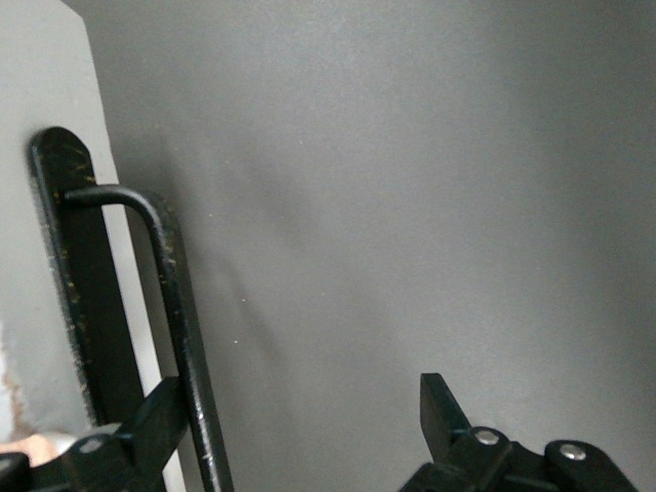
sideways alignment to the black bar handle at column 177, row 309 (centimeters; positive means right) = -4.1
